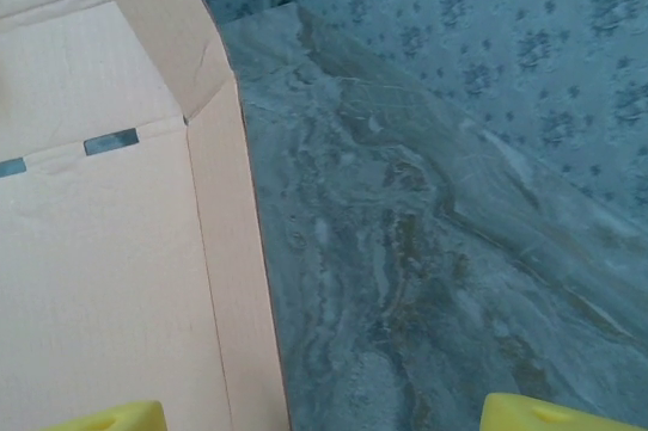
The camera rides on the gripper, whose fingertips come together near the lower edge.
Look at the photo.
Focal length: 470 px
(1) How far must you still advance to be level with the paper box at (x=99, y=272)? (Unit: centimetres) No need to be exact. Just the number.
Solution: 6
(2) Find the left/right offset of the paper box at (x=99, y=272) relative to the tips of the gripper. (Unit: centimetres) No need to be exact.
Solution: 7 to the left
